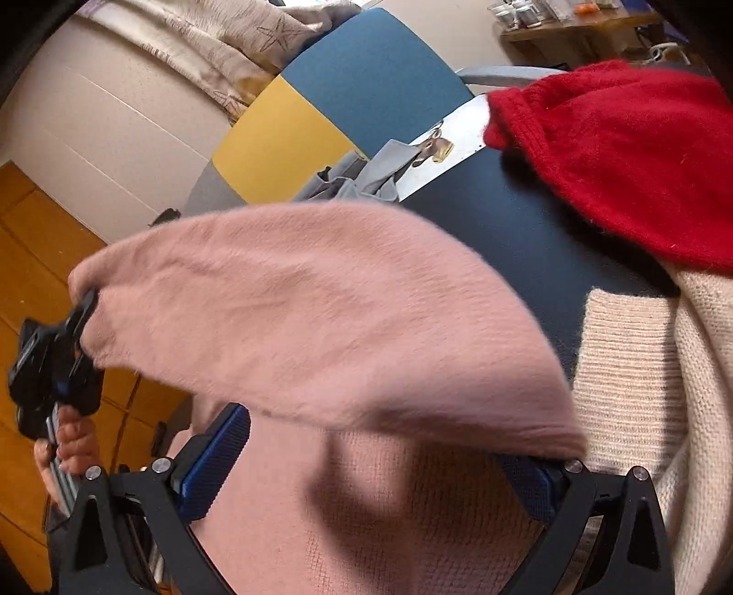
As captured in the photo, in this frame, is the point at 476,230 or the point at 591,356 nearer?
the point at 591,356

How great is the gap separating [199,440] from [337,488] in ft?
0.351

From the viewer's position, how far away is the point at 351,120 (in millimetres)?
637

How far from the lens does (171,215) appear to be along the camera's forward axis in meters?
0.992

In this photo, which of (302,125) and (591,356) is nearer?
(591,356)

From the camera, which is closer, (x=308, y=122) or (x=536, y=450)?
(x=536, y=450)

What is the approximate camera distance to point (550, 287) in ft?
0.455

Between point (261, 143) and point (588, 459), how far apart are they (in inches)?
37.22

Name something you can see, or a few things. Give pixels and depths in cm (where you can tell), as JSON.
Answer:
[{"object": "red sweater", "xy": [619, 160]}, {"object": "cream knit", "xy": [642, 389]}, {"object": "pink knit sweater", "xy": [321, 321]}, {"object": "dark bed", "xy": [527, 229], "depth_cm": 17.0}]

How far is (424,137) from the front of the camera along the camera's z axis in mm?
550

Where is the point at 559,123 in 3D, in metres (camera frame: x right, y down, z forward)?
(0.141, -0.144, 0.131)

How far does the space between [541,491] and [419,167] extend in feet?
1.923

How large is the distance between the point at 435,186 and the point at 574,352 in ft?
0.786

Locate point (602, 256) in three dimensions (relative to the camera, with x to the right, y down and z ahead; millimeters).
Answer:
(138, -38, 119)

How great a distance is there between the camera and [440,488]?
11.9cm

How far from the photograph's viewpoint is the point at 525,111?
14.6 cm

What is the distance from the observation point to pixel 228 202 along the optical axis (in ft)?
2.684

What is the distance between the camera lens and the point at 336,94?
0.593 m
